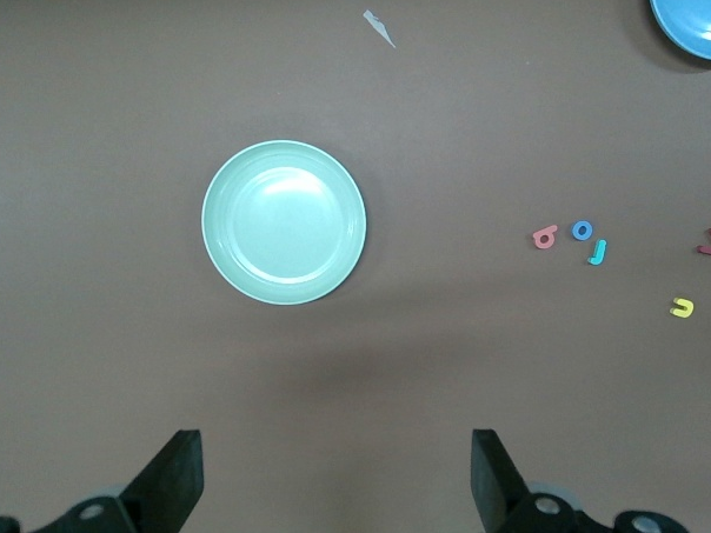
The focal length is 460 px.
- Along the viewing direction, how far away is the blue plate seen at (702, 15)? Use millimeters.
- Maybe 533mm.
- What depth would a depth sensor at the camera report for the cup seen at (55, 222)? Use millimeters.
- The camera can't see the cup from here.
